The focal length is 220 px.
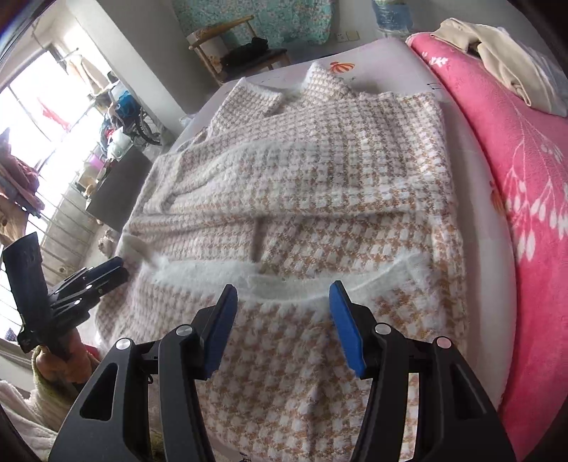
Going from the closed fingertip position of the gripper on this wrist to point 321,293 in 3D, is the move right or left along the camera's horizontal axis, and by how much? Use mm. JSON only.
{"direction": "right", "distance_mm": 28}

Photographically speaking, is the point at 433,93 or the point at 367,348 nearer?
the point at 367,348

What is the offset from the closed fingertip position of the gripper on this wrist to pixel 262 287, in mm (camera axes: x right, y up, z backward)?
(-16, -4, -39)

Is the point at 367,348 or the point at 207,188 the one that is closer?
the point at 367,348

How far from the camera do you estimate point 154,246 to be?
269 mm

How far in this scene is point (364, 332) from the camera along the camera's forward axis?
0.07m

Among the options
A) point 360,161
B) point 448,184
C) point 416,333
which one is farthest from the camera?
point 360,161

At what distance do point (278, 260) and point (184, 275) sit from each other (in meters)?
0.10

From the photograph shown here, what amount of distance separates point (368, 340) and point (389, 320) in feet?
0.20

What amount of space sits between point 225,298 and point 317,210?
0.10 metres

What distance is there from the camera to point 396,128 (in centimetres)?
18.8

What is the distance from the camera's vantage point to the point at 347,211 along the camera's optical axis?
163mm

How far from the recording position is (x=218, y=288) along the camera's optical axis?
0.17m

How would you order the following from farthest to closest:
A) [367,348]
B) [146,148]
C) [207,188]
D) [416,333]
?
[146,148] → [207,188] → [416,333] → [367,348]

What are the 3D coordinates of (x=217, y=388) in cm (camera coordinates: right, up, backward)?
(-5.2, -12.4, -13.9)

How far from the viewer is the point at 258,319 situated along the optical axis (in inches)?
6.12

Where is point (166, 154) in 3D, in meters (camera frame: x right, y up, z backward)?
(-0.228, 0.159, -0.368)

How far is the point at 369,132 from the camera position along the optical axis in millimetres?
194

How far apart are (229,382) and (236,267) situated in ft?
0.32

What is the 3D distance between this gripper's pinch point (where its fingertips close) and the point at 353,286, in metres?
0.05

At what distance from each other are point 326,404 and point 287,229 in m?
0.15

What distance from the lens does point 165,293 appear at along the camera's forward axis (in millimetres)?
195

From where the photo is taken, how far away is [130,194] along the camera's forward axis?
1223 mm

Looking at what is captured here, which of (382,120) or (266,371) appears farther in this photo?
(382,120)

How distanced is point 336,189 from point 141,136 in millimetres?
2093

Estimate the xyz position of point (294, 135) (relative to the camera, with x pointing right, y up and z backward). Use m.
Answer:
(0.014, 0.112, -0.226)

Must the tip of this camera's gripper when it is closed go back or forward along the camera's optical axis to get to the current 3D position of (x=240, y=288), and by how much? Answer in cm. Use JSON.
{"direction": "forward", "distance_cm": 4.1}
